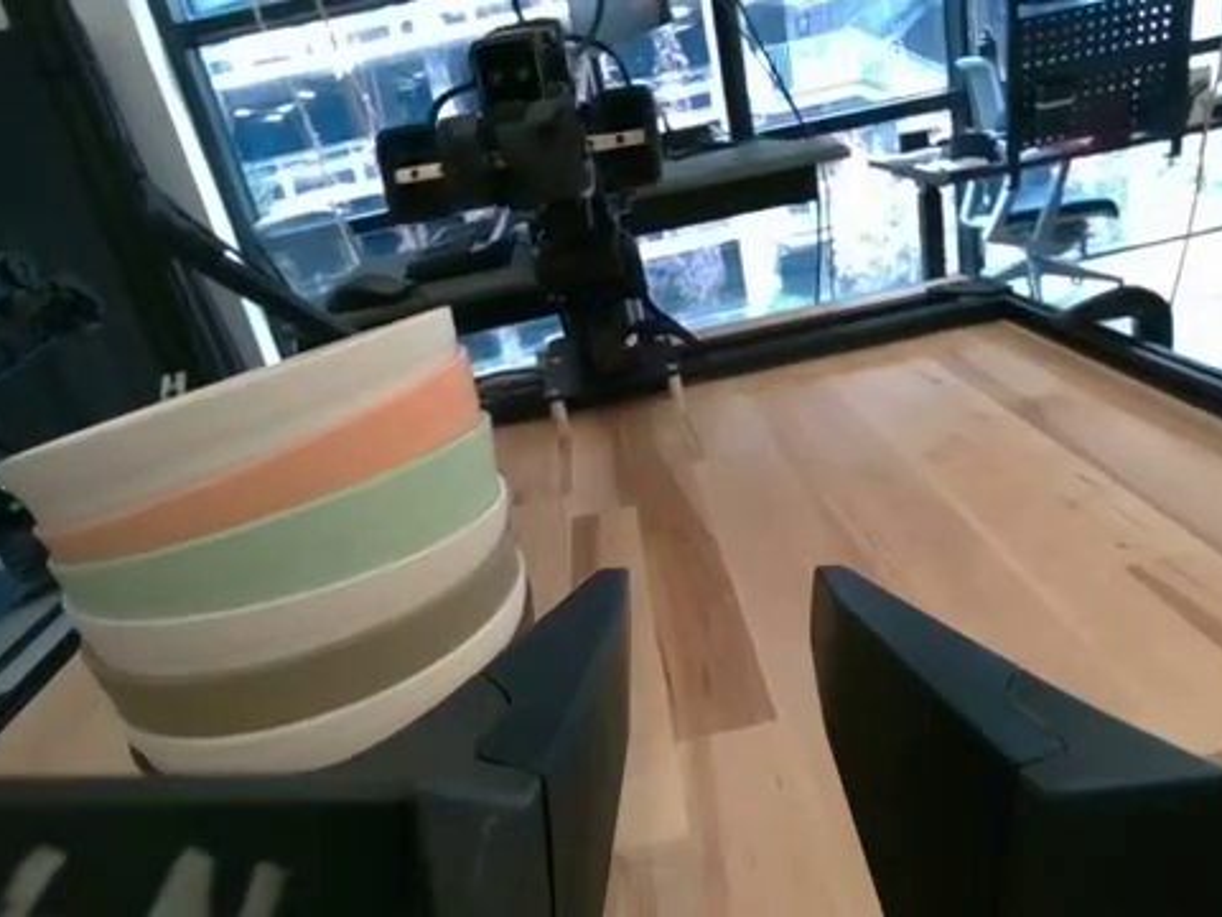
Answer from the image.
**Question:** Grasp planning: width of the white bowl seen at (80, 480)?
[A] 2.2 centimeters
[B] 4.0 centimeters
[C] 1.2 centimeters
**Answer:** [A] 2.2 centimeters

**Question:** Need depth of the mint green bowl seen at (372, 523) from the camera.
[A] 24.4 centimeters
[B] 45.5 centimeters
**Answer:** [A] 24.4 centimeters

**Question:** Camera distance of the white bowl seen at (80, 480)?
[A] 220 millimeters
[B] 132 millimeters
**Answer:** [A] 220 millimeters

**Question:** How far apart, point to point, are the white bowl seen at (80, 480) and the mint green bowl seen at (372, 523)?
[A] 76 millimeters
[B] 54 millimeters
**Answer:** [A] 76 millimeters

